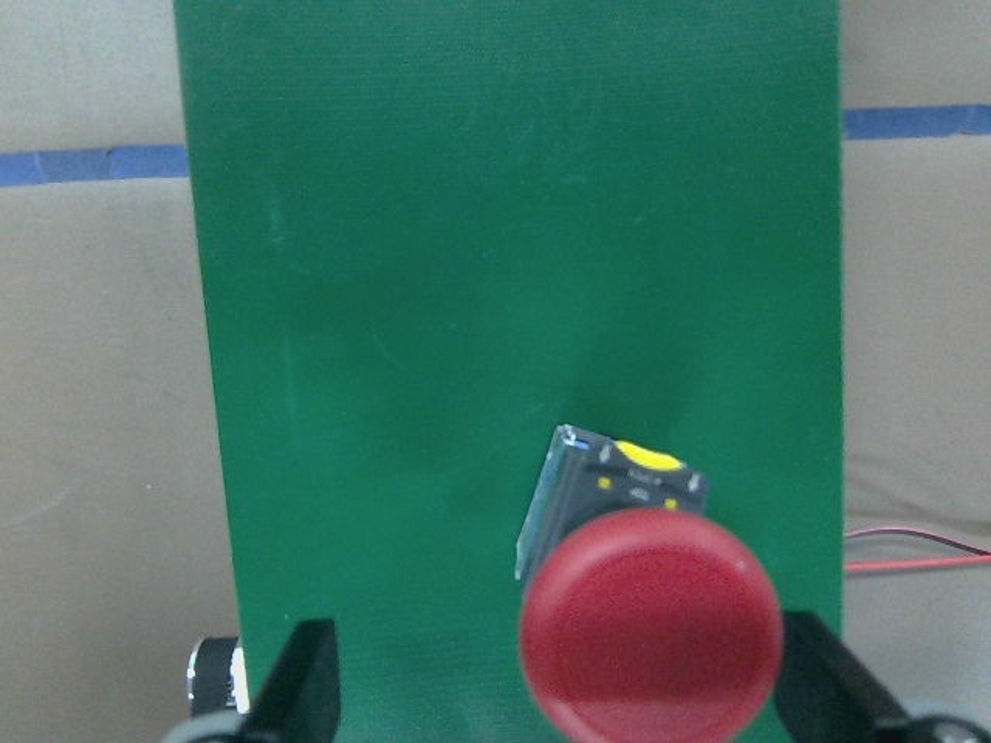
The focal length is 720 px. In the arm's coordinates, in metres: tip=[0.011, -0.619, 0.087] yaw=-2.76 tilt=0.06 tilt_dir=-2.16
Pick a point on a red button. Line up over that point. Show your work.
Red button: pixel (651, 629)
Going straight down, the gripper lands at: (551, 630)
Offset right in the picture ≈ 0.016 m
Offset up in the picture ≈ 0.012 m
Picture right, in the arm's axes = (cos(yaw), sin(yaw)) = (cos(-2.76), sin(-2.76)) = (-0.928, -0.372)
Picture up, in the arm's axes = (-sin(yaw), cos(yaw)) = (0.372, -0.928)
Move = offset right × picture right + offset up × picture up = 0.016 × (-0.928, -0.372) + 0.012 × (0.372, -0.928) = (-0.010, -0.017) m
New position = tip + move = (0.011, -0.619) + (-0.010, -0.017) = (0.001, -0.636) m
Length of the move = √((-0.010)² + (-0.017)²) = 0.01972 m
Lined up already (within 0.02 m)? 0.01972 < 0.02, so yes
